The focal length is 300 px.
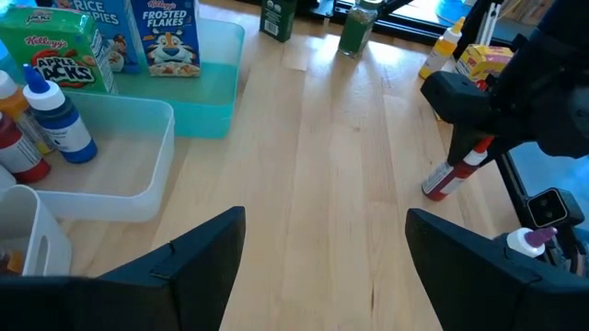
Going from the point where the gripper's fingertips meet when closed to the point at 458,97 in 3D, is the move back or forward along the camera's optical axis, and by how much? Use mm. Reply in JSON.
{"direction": "forward", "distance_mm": 158}

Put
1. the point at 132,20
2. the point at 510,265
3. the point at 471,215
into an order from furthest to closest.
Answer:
the point at 471,215
the point at 132,20
the point at 510,265

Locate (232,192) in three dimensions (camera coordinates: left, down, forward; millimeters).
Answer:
(78, 29, 360)

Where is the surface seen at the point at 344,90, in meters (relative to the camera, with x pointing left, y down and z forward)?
(-0.082, -0.134, 0.513)

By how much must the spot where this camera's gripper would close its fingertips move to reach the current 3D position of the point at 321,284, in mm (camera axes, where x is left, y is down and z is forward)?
(-16, 104, 206)

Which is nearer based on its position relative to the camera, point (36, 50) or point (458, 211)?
point (36, 50)

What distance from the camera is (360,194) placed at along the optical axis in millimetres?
393

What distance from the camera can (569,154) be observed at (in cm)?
24.3

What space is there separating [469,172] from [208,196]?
0.313m

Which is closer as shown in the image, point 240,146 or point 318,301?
point 318,301

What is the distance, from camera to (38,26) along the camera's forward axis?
0.283m

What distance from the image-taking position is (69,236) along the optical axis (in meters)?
0.296

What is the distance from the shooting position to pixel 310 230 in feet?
1.150

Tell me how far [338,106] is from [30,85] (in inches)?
14.94

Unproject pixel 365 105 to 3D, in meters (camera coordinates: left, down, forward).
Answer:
(-0.116, -0.106, 0.502)

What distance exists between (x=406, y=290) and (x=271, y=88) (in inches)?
13.61

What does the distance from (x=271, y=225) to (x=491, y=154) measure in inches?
10.56

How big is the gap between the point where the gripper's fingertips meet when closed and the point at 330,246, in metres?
0.246

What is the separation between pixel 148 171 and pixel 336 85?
0.331m

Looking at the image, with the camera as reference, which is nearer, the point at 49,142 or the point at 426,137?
the point at 49,142

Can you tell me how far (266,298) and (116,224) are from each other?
175 mm

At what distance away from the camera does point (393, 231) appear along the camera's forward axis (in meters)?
0.370

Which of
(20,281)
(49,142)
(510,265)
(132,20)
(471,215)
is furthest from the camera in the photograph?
(471,215)

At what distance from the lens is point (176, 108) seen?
0.349 meters

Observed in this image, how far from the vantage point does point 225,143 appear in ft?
1.311

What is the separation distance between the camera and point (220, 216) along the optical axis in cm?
9.5

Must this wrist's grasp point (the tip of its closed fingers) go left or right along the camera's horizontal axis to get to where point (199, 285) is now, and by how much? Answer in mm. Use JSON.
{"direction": "left", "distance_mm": 33}
